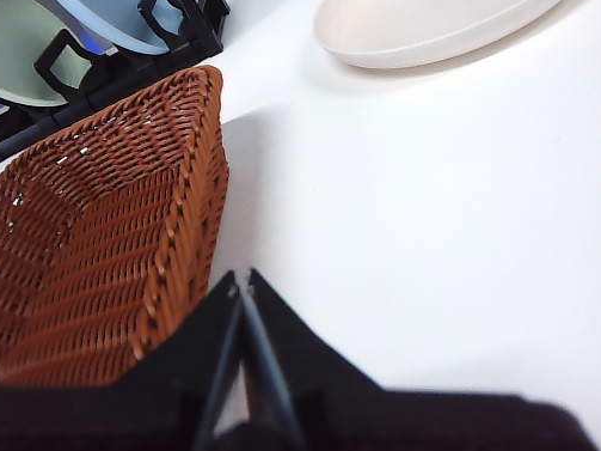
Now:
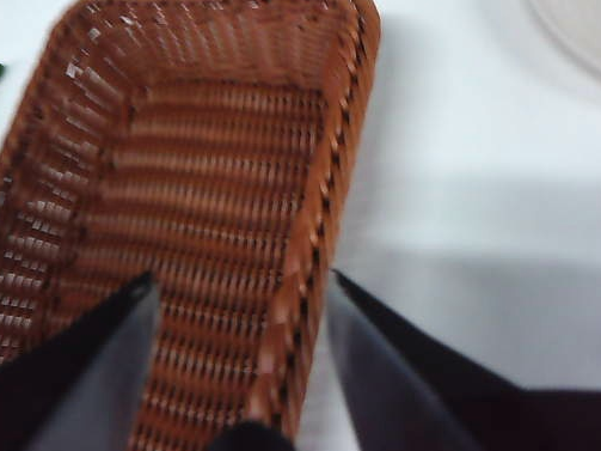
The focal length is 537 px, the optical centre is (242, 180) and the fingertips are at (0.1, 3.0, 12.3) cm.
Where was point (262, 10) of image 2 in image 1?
[148, 106]
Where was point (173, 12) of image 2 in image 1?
[89, 136]
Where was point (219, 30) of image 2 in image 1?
[123, 138]
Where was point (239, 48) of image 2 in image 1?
[141, 147]
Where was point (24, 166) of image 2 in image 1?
out of view
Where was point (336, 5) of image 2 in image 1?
[193, 77]
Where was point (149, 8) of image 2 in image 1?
[72, 140]
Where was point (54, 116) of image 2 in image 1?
out of view
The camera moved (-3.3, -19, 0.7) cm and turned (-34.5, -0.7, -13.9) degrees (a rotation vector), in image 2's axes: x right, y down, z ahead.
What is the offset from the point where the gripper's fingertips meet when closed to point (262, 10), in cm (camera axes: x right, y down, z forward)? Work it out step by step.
In image 1: (148, 106)
Lens distortion: small
Corrected for the turn = (148, 106) rotated by (34.5, 0.7, 13.9) degrees = (200, -337)
Parallax in y = -337 - 10 = -347 px
Pixels from centre = -337 - 180 = -517 px
Depth = (focal length * move down - pixels from centre * move ahead) / parallax = (537 * (-19) - (-517) * 0.7) / (-347) = (-10203 - (-361.9)) / (-347) = -9841.1 / (-347) = 28.4 cm
Right of the camera = (x - centre x) * depth / focal length = (262 - 242) * 28.4 / 537 = 1.1 cm
Down from the camera = (y - centre y) * depth / focal length = (10 - 180) * 28.4 / 537 = -9.0 cm
From the fingertips = (right, down, depth) - fingertips = (1.1, -9.0, 28.4) - (0.1, 3.0, 12.3) = (1.0, -12.0, 16.1) cm
Would the fingertips close on that exact spot? no
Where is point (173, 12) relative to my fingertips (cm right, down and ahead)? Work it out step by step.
In image 1: (89, 136)
Lens distortion: small
Corrected for the turn = (89, 136) rotated by (34.5, 0.7, 13.9) degrees = (117, -306)
Parallax in y = -306 - 12 = -318 px
Pixels from centre = -306 - 180 = -486 px
Depth = (focal length * move down - pixels from centre * move ahead) / parallax = (537 * (-19) - (-486) * 0.7) / (-318) = (-10203 - (-340.2)) / (-318) = -9862.8 / (-318) = 31.0 cm
Right of the camera = (x - centre x) * depth / focal length = (173 - 242) * 31.0 / 537 = -4.0 cm
Down from the camera = (y - centre y) * depth / focal length = (12 - 180) * 31.0 / 537 = -9.7 cm
From the fingertips = (right, down, depth) - fingertips = (-4.0, -9.7, 31.0) - (0.1, 3.0, 12.3) = (-4.1, -12.7, 18.7) cm
Would the fingertips close on that exact spot? no
